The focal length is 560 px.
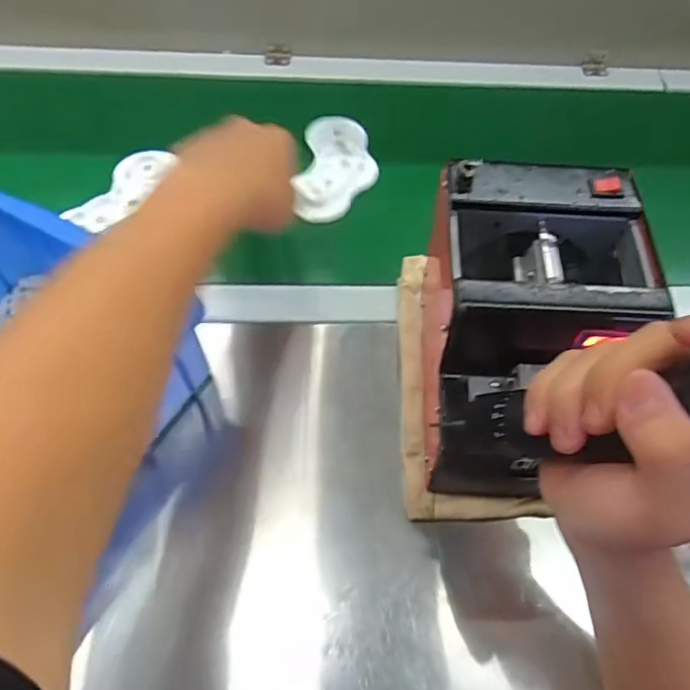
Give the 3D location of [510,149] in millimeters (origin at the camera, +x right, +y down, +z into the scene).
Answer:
(241, -283, 807)

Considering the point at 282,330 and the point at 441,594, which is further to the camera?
the point at 282,330

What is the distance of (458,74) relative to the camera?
0.685m

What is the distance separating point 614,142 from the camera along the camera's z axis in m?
0.852

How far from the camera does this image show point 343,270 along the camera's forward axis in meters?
0.614

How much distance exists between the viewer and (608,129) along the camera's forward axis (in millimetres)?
848

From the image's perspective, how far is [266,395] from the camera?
59.1cm

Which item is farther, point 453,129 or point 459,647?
point 453,129

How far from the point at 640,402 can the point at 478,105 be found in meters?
0.668

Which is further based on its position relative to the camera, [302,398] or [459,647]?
[302,398]

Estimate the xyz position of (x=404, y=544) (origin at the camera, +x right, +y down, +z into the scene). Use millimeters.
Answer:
(61, 200, 550)

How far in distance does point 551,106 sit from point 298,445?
0.602 meters

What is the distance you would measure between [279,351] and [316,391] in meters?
0.057

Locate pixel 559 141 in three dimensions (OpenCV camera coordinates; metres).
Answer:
(0.326, -0.308, 0.838)

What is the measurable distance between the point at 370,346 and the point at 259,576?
255mm

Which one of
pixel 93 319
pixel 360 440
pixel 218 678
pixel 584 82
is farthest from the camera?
pixel 584 82

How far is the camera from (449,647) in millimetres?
502

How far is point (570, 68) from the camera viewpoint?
68.1cm

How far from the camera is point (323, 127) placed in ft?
2.023

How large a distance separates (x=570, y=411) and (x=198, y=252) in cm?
21.3

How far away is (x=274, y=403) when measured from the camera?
59.2 cm

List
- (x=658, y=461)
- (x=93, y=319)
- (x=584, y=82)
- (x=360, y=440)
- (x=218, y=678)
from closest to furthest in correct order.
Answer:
1. (x=658, y=461)
2. (x=93, y=319)
3. (x=218, y=678)
4. (x=360, y=440)
5. (x=584, y=82)

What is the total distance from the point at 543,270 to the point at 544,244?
1.9cm
